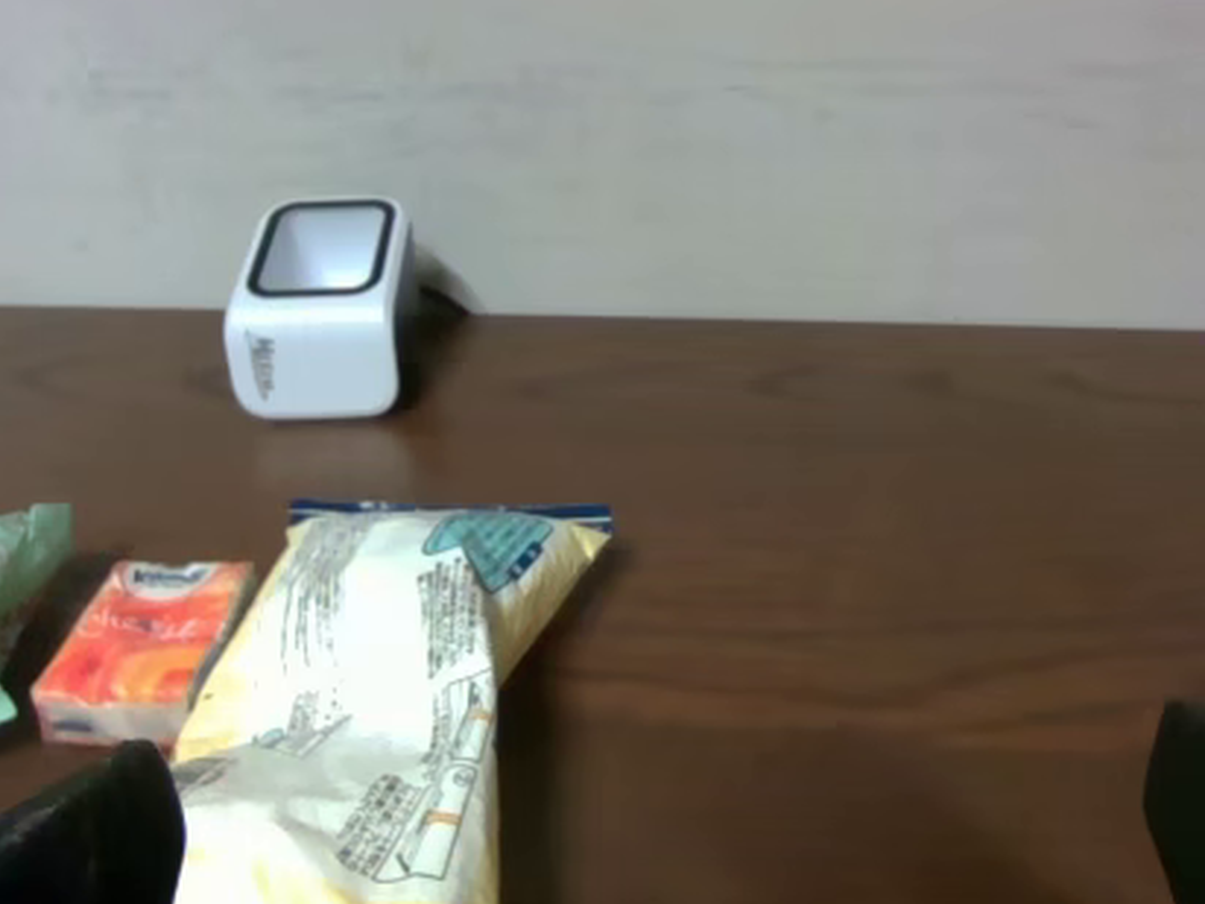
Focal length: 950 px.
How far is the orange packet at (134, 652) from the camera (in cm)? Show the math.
Physical size ≈ 7.0 cm
Opposite edges: (88, 743), (179, 566)
Size in pixels = √((179 - 88)² + (743 - 566)²) = 199 px
Distance = focal length × physical size / size in pixels = 950 × 7.0 / 199 = 33.4 cm
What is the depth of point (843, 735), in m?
0.314
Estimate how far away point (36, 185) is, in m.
0.616
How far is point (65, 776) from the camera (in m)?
0.307
